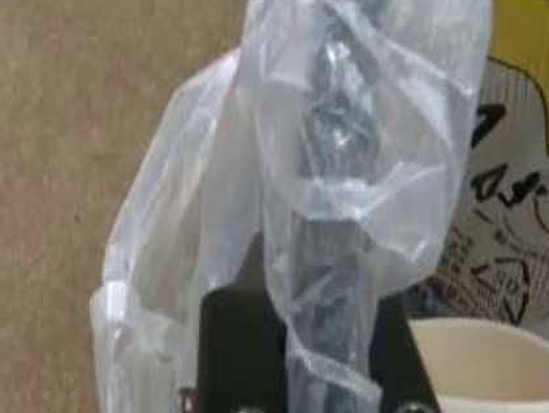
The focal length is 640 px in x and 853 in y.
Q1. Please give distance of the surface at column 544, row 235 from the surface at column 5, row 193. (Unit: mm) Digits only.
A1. 317

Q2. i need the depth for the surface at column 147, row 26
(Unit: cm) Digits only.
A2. 47.4

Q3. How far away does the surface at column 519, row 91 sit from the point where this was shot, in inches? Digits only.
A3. 8.8

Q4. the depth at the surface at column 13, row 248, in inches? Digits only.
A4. 15.3

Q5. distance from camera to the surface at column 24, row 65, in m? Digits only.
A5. 0.443

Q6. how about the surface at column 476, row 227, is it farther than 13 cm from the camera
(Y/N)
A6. Y

